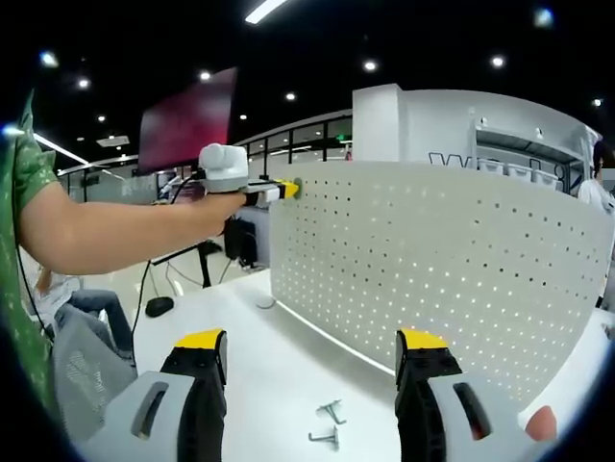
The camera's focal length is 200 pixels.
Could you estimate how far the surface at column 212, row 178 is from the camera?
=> 267 mm.
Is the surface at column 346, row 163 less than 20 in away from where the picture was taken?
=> Yes.
